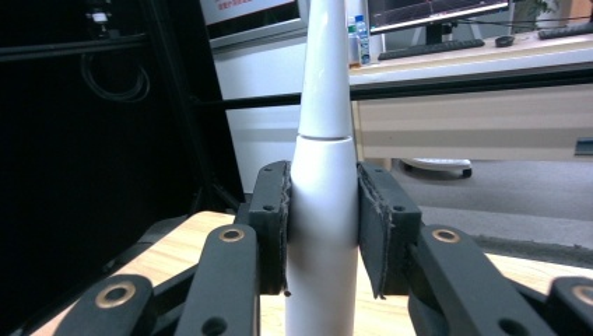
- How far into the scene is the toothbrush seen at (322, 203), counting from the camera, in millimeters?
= 90
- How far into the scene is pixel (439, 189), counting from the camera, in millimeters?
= 1606
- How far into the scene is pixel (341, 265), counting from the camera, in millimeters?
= 95
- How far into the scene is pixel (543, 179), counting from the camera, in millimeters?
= 1512
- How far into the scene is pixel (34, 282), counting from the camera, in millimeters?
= 942
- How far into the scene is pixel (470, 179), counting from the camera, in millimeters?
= 1634
